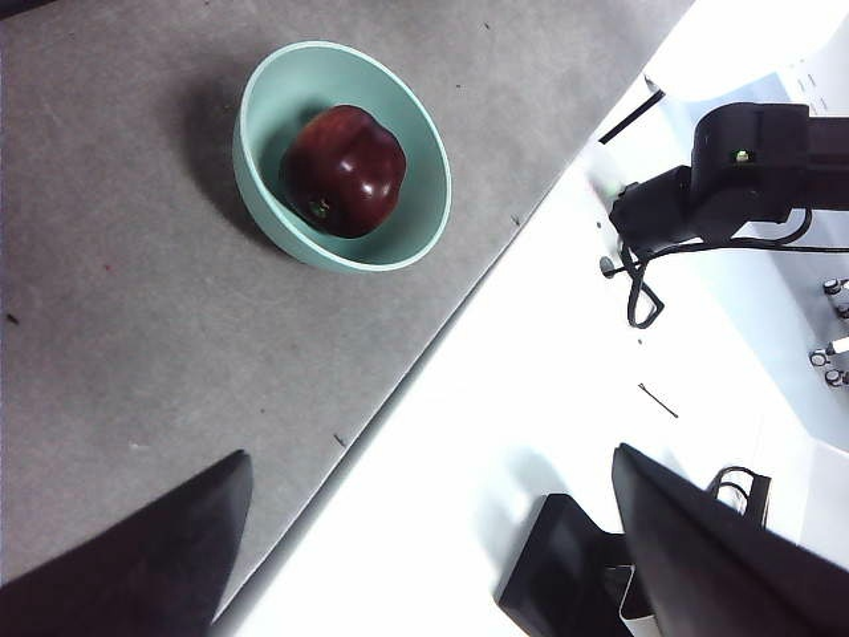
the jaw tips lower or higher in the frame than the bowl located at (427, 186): Lower.
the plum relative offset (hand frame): 5cm left, then 3cm up, then 21cm forward.
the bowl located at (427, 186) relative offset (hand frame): 0cm left, then 2cm up, then 25cm forward.
